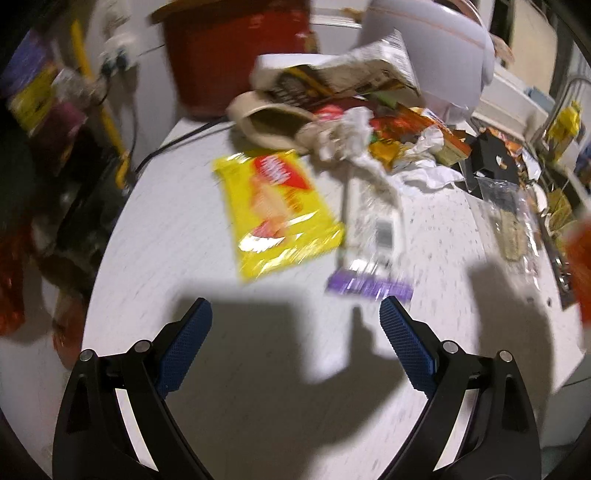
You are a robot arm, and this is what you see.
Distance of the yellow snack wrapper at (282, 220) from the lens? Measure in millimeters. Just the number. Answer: 157
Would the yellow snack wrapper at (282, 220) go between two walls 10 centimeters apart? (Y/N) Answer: Y
